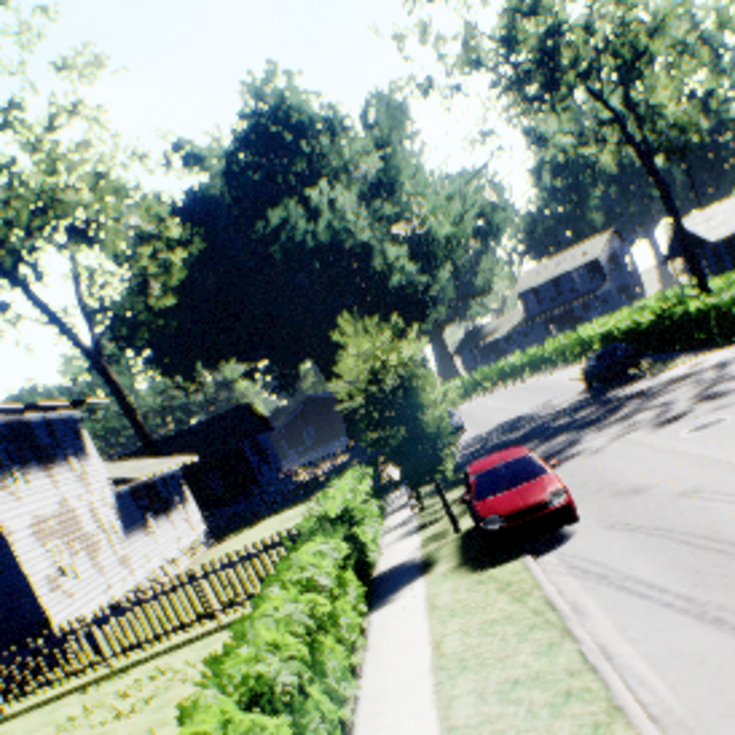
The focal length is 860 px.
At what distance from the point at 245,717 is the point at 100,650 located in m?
16.9

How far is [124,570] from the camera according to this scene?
3374cm

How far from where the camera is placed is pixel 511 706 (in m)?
8.96

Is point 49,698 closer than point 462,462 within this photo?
Yes

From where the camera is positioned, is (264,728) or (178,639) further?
(178,639)

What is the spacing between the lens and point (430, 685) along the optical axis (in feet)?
35.3

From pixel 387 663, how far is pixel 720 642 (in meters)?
5.50

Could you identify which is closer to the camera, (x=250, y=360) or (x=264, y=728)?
(x=264, y=728)

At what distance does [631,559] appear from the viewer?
41.9 feet

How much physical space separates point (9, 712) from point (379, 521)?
1115cm

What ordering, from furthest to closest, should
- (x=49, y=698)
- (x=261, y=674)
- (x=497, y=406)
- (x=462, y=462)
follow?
(x=497, y=406)
(x=462, y=462)
(x=49, y=698)
(x=261, y=674)

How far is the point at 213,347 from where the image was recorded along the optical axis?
198ft

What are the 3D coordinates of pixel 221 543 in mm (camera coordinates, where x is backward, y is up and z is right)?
(-45300, -9436, -7616)

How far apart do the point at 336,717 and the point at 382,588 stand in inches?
318

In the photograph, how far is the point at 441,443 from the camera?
1954 cm

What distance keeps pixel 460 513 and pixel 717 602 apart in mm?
13290

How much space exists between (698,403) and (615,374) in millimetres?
15640

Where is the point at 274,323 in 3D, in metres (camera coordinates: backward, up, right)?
(-63.70, 2.55, -6.28)

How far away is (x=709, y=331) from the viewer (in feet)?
127

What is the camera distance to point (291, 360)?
6221cm

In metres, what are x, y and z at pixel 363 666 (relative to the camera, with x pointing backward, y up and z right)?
(-12.86, -4.68, -0.08)

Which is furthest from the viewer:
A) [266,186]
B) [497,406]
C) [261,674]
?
[266,186]

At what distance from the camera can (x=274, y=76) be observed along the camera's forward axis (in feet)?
222
